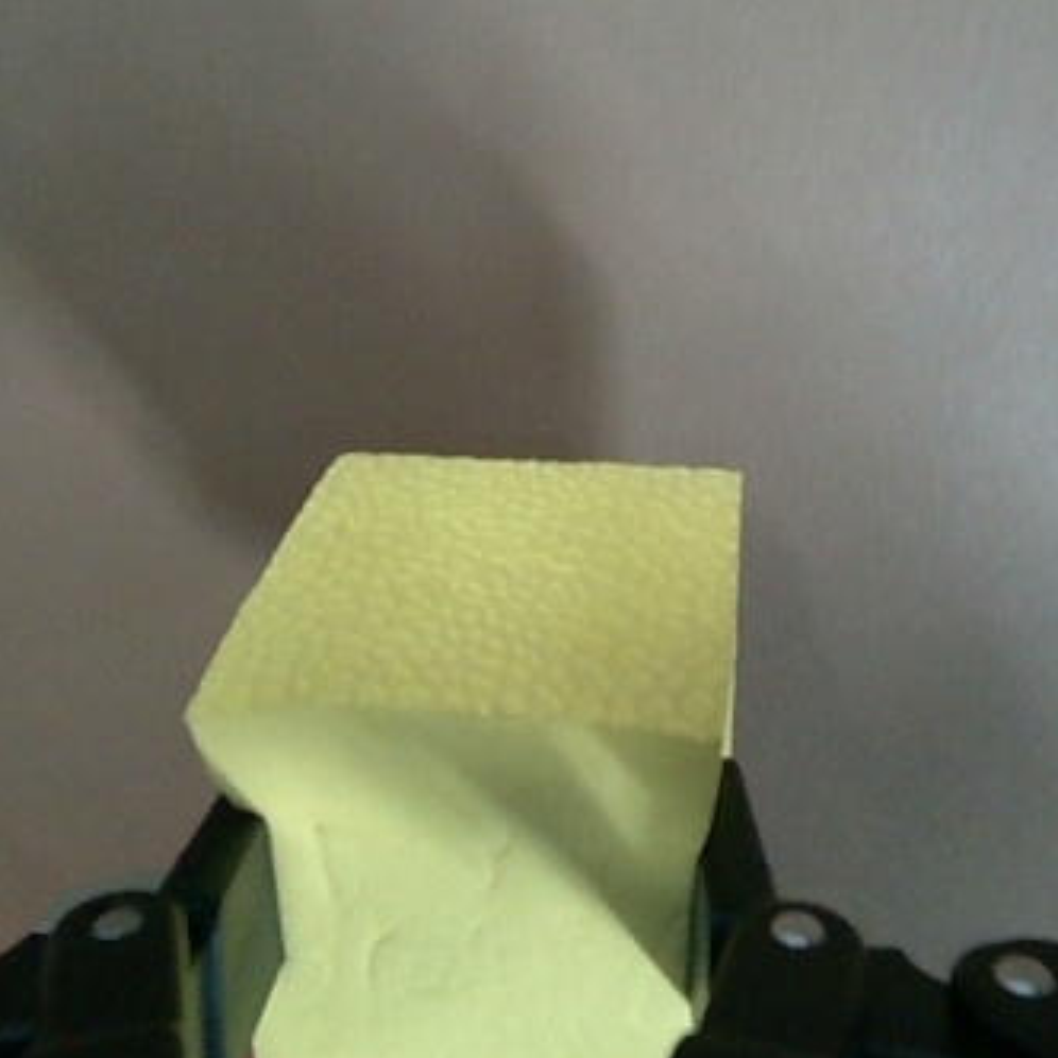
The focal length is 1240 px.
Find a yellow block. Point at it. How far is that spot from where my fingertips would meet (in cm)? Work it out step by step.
Where the fingertips would meet: at (490, 860), depth: about 16.4 cm
Yellow block: at (470, 689), depth: about 13.3 cm
Ahead = object depth - fingertip depth = 13.3 - 16.4 = -3.1 cm
Right of the fingertips: about 0.0 cm
Down from the fingertips: about -3.0 cm
Total distance = sqrt(ahead^2 + right^2 + down^2) = sqrt((-3.1)^2 + 0.0^2 + (-3.0)^2) = 4.3 cm
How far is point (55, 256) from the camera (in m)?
0.223
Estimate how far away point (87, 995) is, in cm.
10.2
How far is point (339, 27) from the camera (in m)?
0.206
